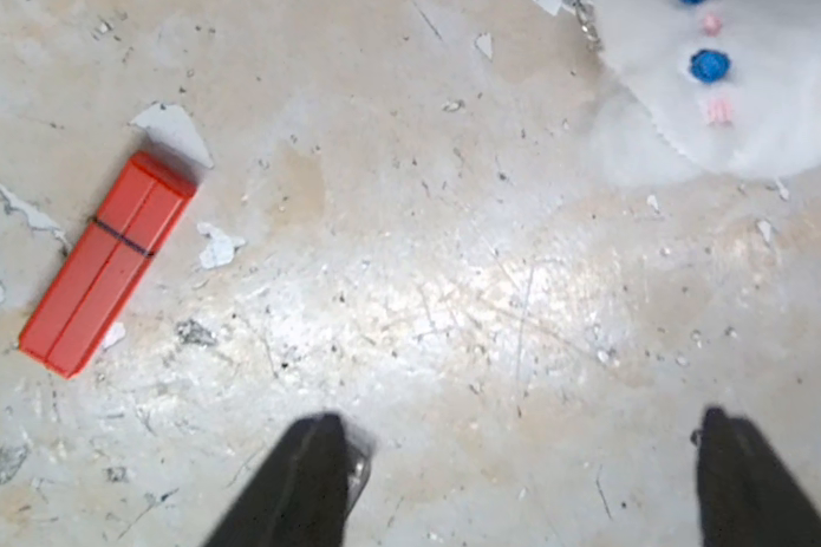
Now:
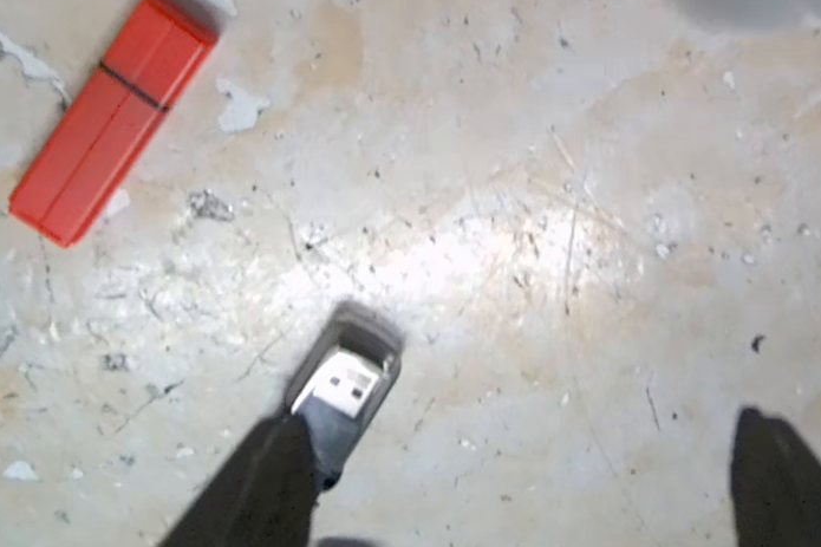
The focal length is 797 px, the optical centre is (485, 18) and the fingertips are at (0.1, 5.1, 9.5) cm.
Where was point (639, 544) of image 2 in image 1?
out of view
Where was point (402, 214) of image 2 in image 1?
[366, 333]
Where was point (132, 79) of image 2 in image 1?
[121, 230]
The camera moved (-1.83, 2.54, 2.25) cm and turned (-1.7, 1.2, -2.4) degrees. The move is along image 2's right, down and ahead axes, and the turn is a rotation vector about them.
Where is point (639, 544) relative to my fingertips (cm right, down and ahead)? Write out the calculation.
In image 1: out of view, so can't triangulate
Depth ≈ 20.3 cm
Right of the camera ≈ 3.9 cm
Down from the camera ≈ 12.5 cm
Offset = (right, down, depth) - fingertips = (3.9, 12.5, 20.3) - (0.1, 5.1, 9.5) = (3.8, 7.4, 10.8) cm
Between the fingers? no
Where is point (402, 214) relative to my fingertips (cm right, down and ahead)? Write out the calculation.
In image 1: (366, 333)
Lens distortion: small, but non-square pixels can throw off triangulation
Depth ≈ 18.1 cm
Right of the camera ≈ -1.9 cm
Down from the camera ≈ 4.2 cm
Offset = (right, down, depth) - fingertips = (-1.9, 4.2, 18.1) - (0.1, 5.1, 9.5) = (-2.0, -0.9, 8.6) cm
Between the fingers? no
